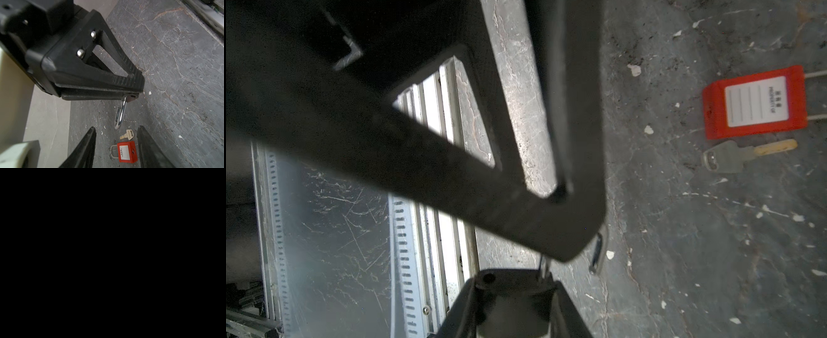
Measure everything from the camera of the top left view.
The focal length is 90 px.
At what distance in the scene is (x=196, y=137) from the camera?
15.6 cm

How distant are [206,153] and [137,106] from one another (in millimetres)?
142

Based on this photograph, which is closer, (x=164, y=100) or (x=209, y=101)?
(x=209, y=101)

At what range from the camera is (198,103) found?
16.1cm

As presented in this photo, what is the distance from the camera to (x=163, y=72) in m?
0.217

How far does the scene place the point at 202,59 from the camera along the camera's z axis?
0.166 meters

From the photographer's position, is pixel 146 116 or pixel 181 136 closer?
pixel 181 136

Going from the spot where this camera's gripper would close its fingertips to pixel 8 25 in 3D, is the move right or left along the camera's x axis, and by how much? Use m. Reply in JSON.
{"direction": "left", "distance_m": 0.053}

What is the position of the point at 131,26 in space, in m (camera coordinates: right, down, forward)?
(0.073, -0.197, 0.334)

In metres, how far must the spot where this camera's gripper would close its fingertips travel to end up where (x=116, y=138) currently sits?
0.223

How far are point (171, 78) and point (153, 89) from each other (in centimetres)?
4.6

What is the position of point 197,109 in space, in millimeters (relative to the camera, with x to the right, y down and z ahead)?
(151, 41, 161)

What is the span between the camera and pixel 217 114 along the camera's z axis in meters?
0.141

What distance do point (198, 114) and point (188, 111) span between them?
1.4 centimetres

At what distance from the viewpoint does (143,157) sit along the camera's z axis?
0.074m

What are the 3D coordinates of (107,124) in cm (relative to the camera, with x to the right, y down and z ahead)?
(-1.6, 13.1, 33.6)

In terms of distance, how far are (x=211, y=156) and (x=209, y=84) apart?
10.3 cm

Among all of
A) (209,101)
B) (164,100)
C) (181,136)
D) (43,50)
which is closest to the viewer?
(43,50)

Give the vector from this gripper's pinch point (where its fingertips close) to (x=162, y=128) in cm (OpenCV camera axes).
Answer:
(10.4, 4.1, 10.2)

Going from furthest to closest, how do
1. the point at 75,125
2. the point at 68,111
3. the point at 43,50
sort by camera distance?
the point at 68,111 > the point at 75,125 > the point at 43,50

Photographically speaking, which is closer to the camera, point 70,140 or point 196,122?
point 196,122

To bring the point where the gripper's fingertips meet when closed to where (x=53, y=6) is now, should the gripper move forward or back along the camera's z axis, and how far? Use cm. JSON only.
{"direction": "back", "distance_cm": 3.4}

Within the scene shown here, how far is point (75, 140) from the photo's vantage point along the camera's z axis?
0.491 meters

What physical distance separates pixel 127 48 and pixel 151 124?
0.238 m

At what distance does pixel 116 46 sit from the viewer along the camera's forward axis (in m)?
0.092

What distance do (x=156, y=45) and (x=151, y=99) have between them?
132 millimetres

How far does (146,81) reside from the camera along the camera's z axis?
24.6cm
